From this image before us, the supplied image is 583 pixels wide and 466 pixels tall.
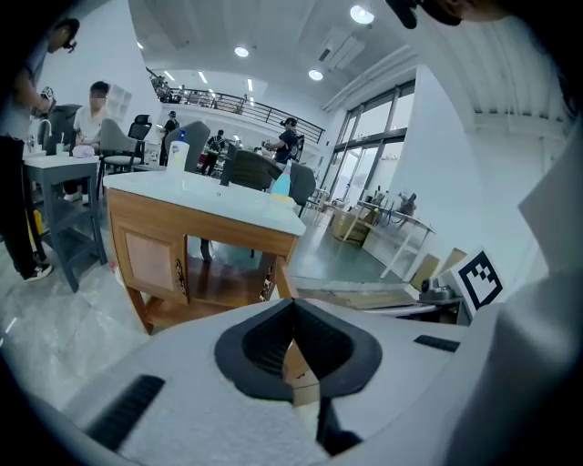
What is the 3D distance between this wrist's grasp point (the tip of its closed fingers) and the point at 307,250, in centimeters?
133.8

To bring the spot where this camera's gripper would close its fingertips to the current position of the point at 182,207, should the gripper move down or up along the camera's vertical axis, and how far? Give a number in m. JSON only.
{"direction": "up", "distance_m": 0.109}

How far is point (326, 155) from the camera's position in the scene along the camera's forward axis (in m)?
5.088

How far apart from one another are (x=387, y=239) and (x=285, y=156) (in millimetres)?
2076

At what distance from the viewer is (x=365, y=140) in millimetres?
3270

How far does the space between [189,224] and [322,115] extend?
6835 millimetres

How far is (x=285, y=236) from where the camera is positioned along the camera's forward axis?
360 mm

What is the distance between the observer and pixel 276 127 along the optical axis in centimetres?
479.1

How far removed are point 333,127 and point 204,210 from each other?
6.364 m

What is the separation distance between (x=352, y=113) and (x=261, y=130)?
3679 mm

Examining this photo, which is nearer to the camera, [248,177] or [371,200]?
[248,177]

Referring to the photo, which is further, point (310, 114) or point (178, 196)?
point (310, 114)

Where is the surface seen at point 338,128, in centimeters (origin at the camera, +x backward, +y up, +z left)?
(-470.3, 415.3, -195.3)

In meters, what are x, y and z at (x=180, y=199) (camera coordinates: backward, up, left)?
(-0.269, 0.072, 0.258)

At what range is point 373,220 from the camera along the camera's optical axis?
2189 mm

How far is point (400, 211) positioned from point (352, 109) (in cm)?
561.4

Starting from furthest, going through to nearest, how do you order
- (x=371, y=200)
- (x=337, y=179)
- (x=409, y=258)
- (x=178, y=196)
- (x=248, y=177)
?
(x=337, y=179) → (x=371, y=200) → (x=409, y=258) → (x=248, y=177) → (x=178, y=196)

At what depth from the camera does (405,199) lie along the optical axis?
142.3cm

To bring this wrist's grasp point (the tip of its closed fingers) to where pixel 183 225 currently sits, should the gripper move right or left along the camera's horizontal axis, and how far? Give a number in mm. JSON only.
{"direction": "left", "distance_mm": 274}

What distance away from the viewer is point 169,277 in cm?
33.2

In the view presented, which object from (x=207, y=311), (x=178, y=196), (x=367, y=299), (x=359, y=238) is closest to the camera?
(x=178, y=196)

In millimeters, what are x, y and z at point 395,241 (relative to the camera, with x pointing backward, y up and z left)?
(-1556, -152, -1389)

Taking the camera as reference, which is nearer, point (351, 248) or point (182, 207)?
point (182, 207)

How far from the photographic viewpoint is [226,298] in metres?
0.462

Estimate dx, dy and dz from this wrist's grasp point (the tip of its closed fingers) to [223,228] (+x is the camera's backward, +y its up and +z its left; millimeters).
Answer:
(-209, 57, 173)

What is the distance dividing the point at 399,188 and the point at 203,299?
2.903 meters

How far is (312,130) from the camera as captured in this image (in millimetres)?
4955
